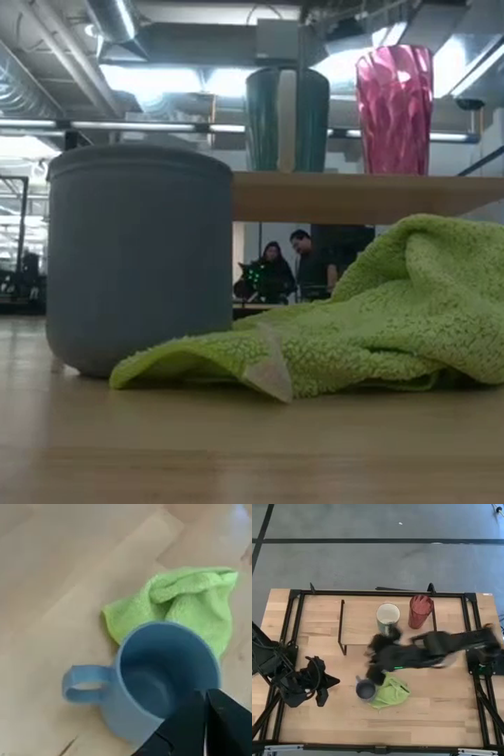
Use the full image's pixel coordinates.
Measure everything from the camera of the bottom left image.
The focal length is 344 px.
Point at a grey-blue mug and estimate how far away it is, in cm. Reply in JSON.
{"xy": [160, 680], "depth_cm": 34.0}
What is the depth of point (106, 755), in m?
0.31
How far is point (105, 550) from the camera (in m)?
0.41
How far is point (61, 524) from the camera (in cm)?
40.3
